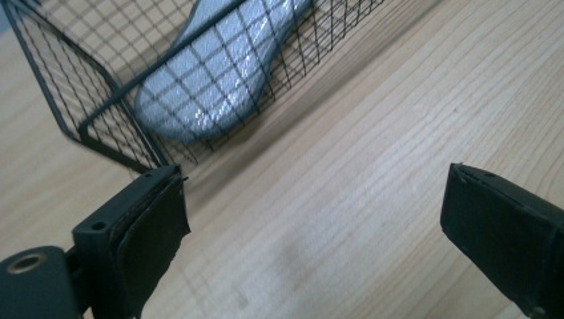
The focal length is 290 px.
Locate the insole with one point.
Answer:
[212,73]

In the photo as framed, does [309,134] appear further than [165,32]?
No

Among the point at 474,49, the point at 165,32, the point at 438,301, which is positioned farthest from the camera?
the point at 165,32

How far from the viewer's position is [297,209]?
18.1cm

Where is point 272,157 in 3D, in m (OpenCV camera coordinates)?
(-0.007, -0.002, 0.199)

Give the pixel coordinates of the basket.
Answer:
[100,125]

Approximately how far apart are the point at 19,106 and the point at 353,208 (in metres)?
0.343

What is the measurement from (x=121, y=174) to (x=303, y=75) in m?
0.160

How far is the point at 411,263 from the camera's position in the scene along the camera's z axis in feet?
0.508

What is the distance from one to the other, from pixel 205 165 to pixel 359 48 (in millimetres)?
143

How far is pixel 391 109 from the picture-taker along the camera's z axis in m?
0.191

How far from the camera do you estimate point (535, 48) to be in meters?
0.182

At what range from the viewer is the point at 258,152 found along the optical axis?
0.666 feet

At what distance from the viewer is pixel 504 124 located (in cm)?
16.8

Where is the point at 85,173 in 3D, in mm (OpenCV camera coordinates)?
(-160, 11, 233)

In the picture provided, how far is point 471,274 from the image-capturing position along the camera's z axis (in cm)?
14.6

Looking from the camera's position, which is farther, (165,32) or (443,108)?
(165,32)

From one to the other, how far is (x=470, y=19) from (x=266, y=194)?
0.615 ft

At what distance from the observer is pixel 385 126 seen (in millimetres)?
188
